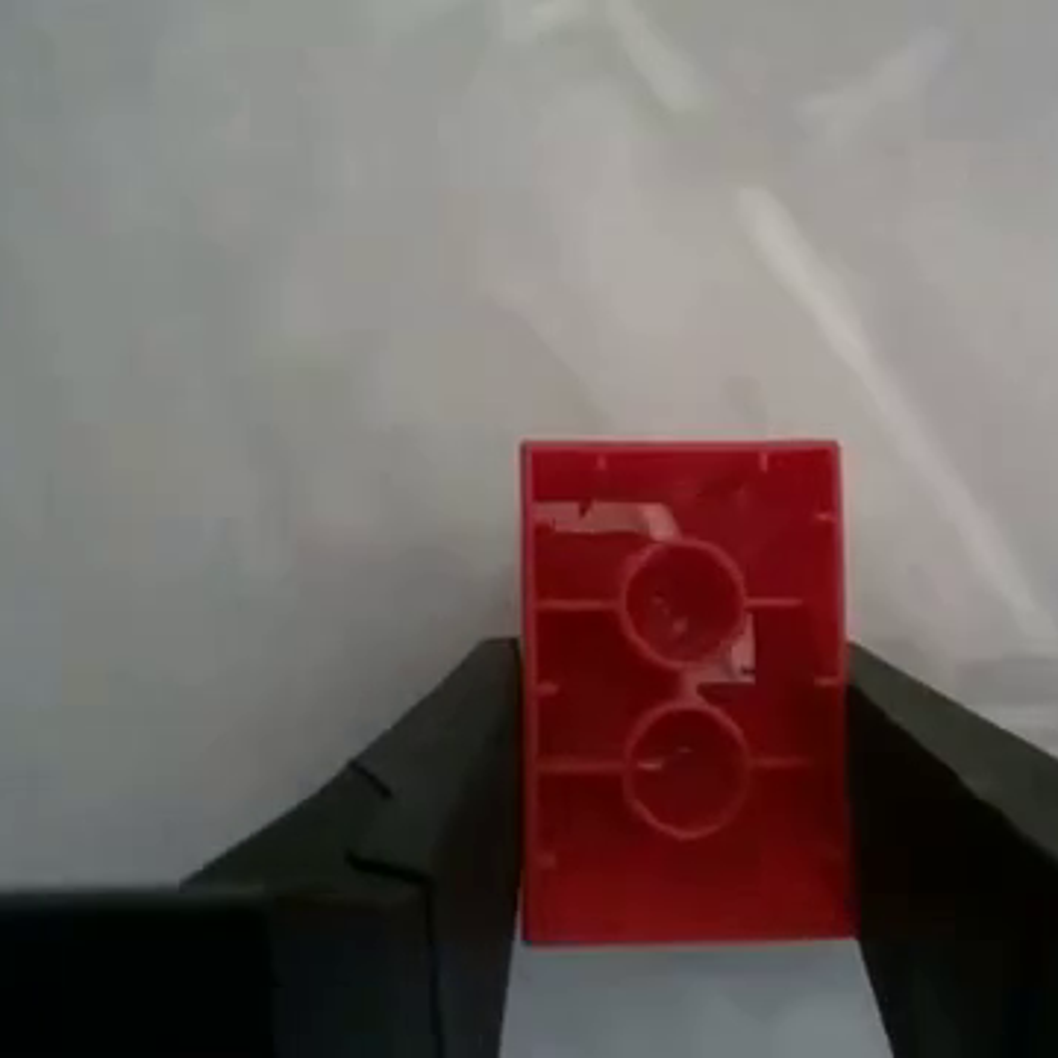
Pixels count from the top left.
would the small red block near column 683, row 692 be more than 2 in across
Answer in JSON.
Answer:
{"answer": false}
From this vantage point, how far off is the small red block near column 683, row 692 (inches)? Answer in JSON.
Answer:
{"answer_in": 3.7}
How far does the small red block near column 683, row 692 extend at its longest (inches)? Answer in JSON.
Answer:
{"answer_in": 1.9}
